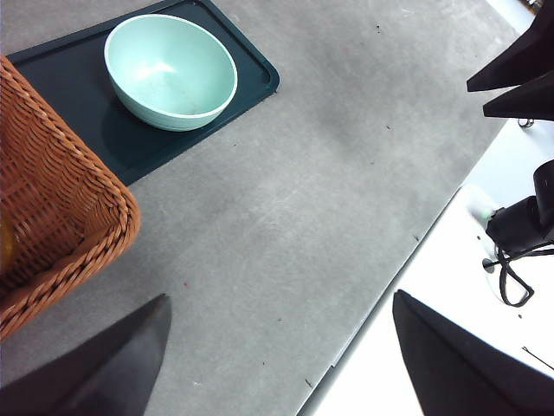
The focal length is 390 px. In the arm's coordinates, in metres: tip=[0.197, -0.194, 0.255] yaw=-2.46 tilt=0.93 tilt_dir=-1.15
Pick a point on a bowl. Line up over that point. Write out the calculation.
Bowl: at (170, 69)
Going straight down, the gripper lands at: (189, 386)
Gap right in the image ≈ -0.060 m
Gap up in the image ≈ 0.306 m
Image right, in the arm's axes = (cos(yaw), sin(yaw)) = (cos(-2.46), sin(-2.46)) = (-0.777, -0.630)
Image up, in the arm's axes = (-sin(yaw), cos(yaw)) = (0.630, -0.777)
Move = gap right × image right + gap up × image up = -0.060 × (-0.777, -0.630) + 0.306 × (0.630, -0.777) = (0.239, -0.200) m
New position = tip + move = (0.197, -0.194) + (0.239, -0.200) = (0.436, -0.394) m
Distance to move = √(0.239² + (-0.200)²) = 0.312 m
Lined up already (within 0.02 m)? 0.312 ≥ 0.02, so no
